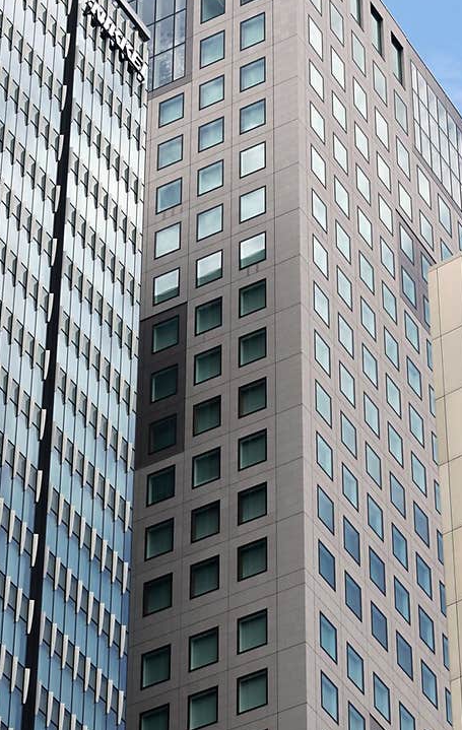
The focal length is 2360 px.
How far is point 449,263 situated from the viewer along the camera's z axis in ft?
208

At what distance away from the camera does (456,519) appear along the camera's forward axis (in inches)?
2327

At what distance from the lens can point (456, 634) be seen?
2248 inches

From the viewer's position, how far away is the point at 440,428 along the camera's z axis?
2431 inches

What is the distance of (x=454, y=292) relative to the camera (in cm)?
6281

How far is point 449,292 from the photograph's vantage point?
62.9m
